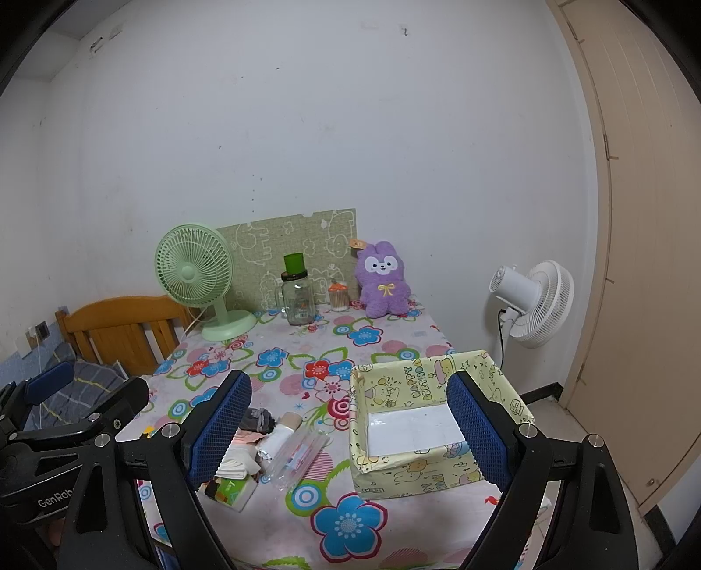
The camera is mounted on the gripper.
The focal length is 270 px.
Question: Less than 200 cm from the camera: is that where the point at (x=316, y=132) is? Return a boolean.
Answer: True

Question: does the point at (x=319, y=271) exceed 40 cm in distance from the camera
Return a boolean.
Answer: True

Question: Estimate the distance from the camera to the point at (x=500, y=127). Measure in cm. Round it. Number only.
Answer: 66

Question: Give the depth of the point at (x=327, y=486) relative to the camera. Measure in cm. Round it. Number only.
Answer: 28

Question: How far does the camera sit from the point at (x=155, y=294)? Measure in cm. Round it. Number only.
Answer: 80

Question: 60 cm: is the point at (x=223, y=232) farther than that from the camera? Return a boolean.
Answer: True

